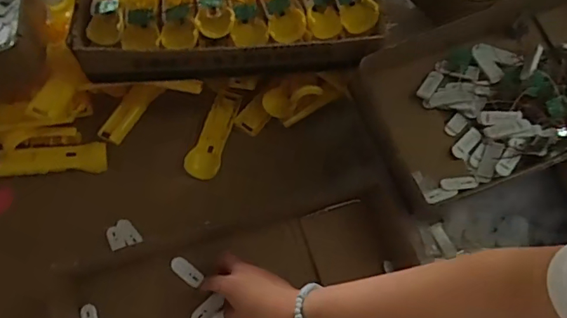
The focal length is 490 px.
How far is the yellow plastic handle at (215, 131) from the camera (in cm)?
76.3
